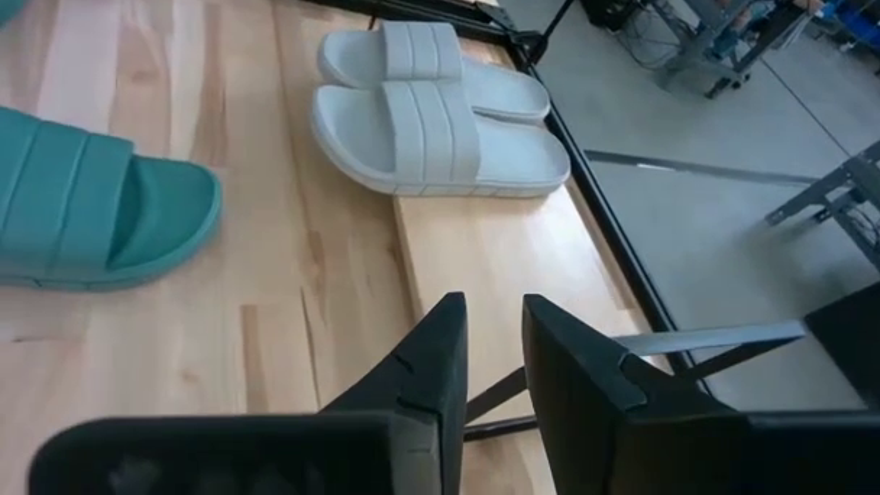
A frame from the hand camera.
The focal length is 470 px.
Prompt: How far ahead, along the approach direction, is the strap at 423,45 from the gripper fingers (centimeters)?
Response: 38.3 cm

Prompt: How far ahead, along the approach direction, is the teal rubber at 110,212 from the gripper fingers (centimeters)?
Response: 17.7 cm

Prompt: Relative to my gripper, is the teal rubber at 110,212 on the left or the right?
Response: left

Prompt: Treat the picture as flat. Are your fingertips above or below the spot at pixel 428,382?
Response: above

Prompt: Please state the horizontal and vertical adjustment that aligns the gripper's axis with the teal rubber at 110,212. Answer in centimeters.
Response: 22.6 cm left; 3.5 cm down

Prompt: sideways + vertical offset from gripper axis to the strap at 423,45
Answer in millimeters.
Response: 47 mm left; 63 mm up

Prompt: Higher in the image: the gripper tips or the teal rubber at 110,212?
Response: the teal rubber at 110,212

